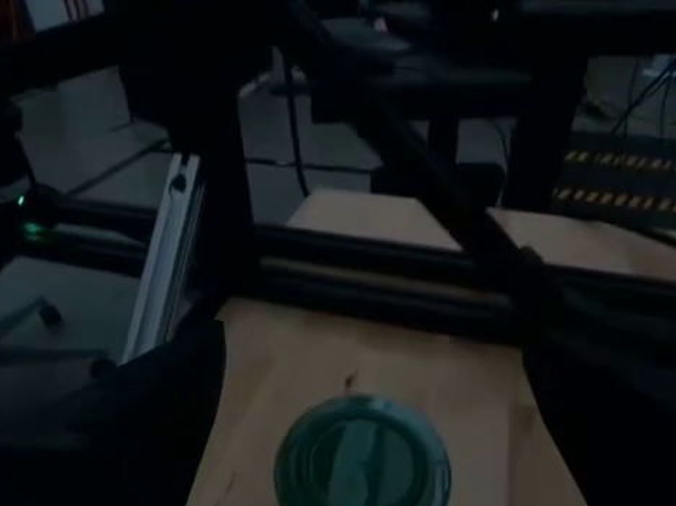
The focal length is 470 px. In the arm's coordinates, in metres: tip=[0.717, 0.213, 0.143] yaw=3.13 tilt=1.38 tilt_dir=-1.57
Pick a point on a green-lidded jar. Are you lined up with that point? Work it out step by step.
Green-lidded jar: pixel (360, 466)
Going straight down, the gripper lands at: (384, 425)
Gap right in the picture ≈ -0.007 m
Gap up in the picture ≈ -0.012 m
Picture right, in the arm's axes = (cos(yaw), sin(yaw)) = (cos(3.13), sin(3.13)) = (-1.000, 0.012)
Picture up, in the arm's axes = (-sin(yaw), cos(yaw)) = (-0.012, -1.000)
Move = gap right × picture right + gap up × picture up = -0.007 × (-1.000, 0.012) + (-0.012) × (-0.012, -1.000) = (0.007, 0.012) m
Target = tip + move = (0.717, 0.213) + (0.007, 0.012) = (0.724, 0.225) m
Distance to move = √(0.007² + 0.012²) = 0.014 m
Lined up (within 0.02 m)? 0.014 < 0.02, so yes
